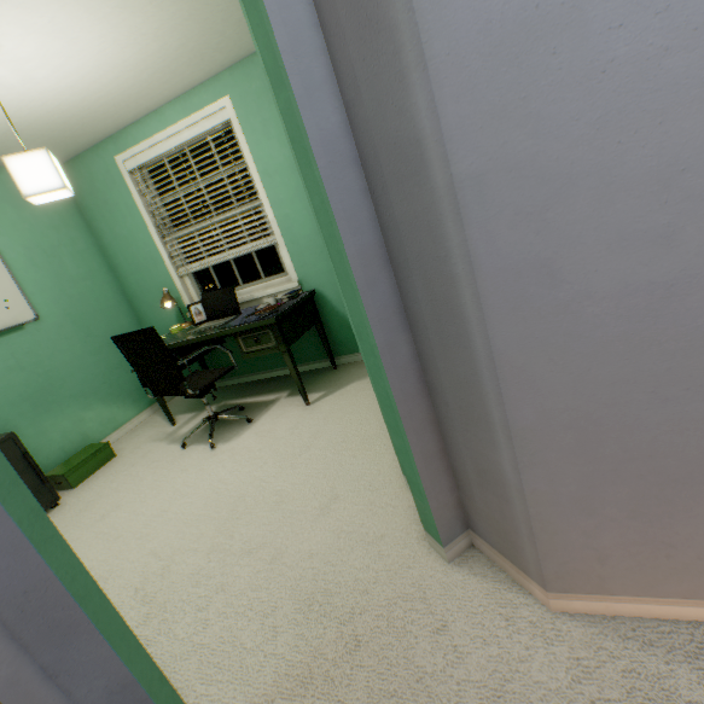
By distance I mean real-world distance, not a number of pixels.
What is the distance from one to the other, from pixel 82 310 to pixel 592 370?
4.18 metres

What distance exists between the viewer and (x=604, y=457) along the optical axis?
0.89 m

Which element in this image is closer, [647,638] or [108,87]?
[647,638]

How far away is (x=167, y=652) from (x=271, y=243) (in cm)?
282

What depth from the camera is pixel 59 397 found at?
3.36 meters

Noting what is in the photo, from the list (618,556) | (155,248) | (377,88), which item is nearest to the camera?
(377,88)

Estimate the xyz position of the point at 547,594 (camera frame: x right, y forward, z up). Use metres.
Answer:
(0.57, 1.12, -0.70)

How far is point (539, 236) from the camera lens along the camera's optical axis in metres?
0.75

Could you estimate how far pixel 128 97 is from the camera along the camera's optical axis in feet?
9.22

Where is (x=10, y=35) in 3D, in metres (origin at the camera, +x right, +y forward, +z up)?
(-1.62, 1.85, 1.51)

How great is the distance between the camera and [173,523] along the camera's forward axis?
2185 mm

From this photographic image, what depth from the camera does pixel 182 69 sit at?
2676 mm

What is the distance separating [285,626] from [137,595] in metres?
0.83

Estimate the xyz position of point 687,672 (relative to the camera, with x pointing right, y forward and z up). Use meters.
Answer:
(0.81, 0.92, -0.77)

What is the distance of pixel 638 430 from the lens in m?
0.84

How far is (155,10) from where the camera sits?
200 cm

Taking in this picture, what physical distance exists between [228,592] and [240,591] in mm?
57

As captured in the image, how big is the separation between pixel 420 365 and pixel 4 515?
3.41 ft

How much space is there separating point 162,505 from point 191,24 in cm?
283

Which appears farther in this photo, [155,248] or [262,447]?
[155,248]

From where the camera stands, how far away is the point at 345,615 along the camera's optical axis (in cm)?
135

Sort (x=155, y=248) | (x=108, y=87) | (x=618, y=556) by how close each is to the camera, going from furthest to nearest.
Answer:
1. (x=155, y=248)
2. (x=108, y=87)
3. (x=618, y=556)

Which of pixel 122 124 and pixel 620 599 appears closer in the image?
pixel 620 599
